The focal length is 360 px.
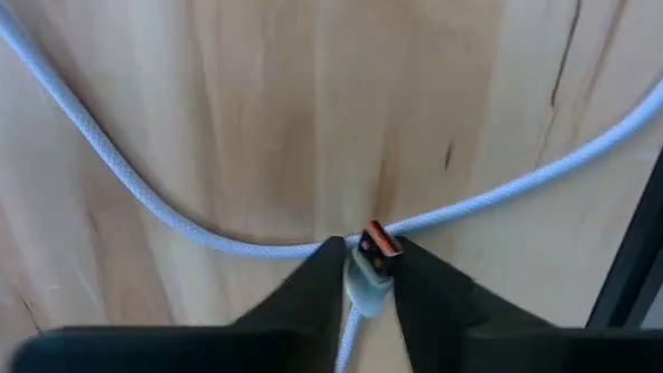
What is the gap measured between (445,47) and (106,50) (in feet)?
0.26

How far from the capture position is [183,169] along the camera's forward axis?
3.74 inches

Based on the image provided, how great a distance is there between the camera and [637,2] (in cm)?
8.2

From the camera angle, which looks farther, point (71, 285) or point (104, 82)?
point (71, 285)

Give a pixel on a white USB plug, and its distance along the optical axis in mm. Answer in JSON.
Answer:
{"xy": [373, 259], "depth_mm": 101}

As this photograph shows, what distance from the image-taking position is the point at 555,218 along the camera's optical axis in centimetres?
10.8

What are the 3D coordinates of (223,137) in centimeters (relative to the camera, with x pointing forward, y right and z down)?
(9.2, -2.7, -1.2)

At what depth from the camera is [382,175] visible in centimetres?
9.8

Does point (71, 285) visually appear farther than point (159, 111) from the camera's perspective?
Yes

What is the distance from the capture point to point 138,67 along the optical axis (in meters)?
0.08

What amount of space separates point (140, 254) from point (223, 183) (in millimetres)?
35

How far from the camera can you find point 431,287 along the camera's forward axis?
71mm

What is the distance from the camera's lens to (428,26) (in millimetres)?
82

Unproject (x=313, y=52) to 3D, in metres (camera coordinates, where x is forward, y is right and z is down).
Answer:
(0.084, -0.004, -0.031)

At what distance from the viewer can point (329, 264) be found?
3.24 inches

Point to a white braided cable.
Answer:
(118, 166)

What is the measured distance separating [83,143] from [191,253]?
4.1 cm

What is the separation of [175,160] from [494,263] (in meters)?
0.10

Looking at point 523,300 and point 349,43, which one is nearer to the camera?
point 349,43
